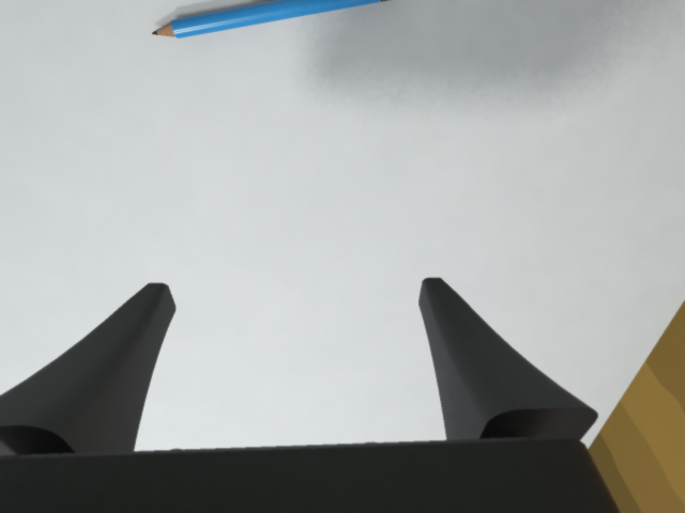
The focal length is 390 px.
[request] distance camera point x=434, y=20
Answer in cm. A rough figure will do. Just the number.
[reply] 19
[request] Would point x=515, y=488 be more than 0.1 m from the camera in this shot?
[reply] No
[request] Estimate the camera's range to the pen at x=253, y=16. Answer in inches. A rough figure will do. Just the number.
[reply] 7
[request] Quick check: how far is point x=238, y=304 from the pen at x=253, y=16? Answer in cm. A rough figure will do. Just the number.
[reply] 20
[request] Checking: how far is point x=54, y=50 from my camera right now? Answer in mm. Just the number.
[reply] 191
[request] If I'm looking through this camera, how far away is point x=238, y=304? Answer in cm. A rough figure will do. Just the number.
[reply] 30
